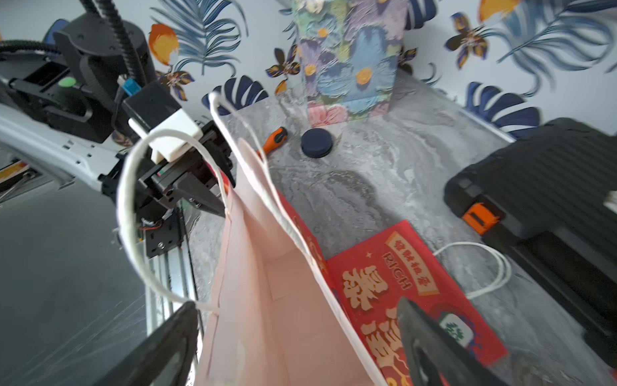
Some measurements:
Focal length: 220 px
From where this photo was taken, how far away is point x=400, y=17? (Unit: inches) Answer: 17 in.
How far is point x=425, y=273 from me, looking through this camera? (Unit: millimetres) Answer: 378 mm.
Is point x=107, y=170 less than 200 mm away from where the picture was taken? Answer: Nope.
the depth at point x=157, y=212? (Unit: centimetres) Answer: 47 cm.
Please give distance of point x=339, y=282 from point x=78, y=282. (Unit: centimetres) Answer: 52 cm.
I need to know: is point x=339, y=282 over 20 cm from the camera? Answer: Yep.
